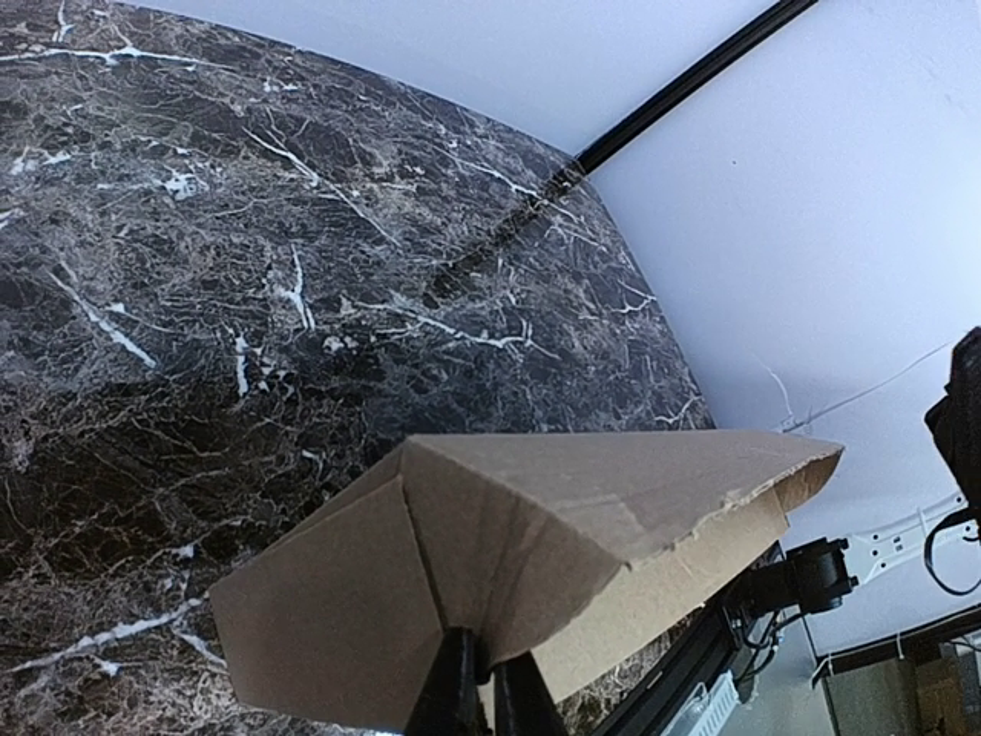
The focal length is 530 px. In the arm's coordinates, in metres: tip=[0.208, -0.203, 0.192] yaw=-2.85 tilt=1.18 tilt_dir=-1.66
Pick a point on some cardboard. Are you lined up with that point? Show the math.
Cardboard: pixel (590, 540)
Where the gripper would land, going straight down: (391, 656)
Error right in the image ~ -0.006 m (measured in the arm's xy plane; from this camera angle, the point appears right of the landing spot)
Error up in the image ~ 0.014 m
Image right, in the arm's axes = (cos(yaw), sin(yaw)) = (cos(-2.85), sin(-2.85)) = (-0.958, -0.287)
Image up, in the arm's axes = (-sin(yaw), cos(yaw)) = (0.287, -0.958)
Move = error right * image right + error up * image up = -0.006 * (-0.958, -0.287) + 0.014 * (0.287, -0.958) = (0.010, -0.012) m
Target = tip + move = (0.208, -0.203) + (0.010, -0.012) = (0.218, -0.215) m
Distance to move = sqrt(0.010**2 + (-0.012)**2) = 0.016 m
Lined up (within 0.02 m)? 0.016 < 0.02, so yes
